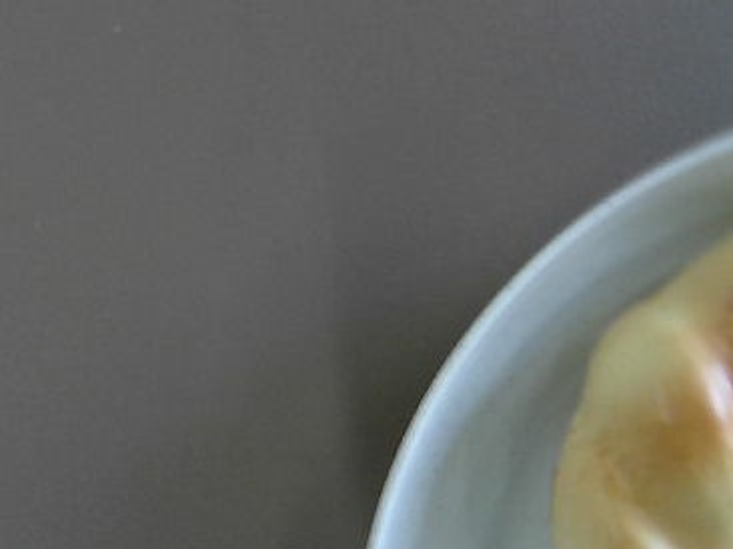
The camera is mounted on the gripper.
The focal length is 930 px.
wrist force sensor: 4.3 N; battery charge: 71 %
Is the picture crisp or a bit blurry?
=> It's a bit blurry, with soft edges and little fine detail.
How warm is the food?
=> I can't tell from a photo.
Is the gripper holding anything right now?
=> No gripper is visible in the photo, so I can't see it holding or touching anything.
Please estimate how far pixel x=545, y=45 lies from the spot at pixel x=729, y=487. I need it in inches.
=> 3.3 inches
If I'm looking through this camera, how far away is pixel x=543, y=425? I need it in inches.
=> 6.6 inches
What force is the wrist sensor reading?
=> The wrist force sensor reads 4.3 N.
